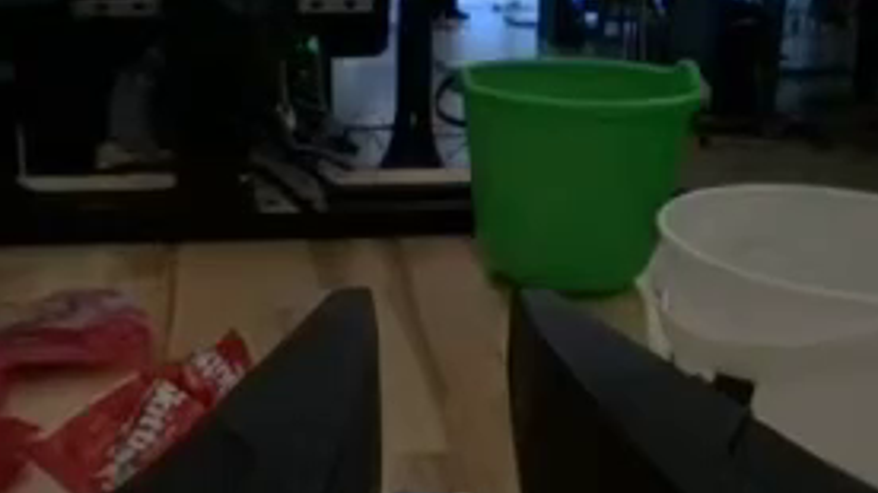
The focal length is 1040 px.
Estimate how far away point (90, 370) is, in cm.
54.9
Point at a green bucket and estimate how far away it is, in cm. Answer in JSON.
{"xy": [580, 122], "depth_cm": 60.5}
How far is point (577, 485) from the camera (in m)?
0.089
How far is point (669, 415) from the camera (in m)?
0.076
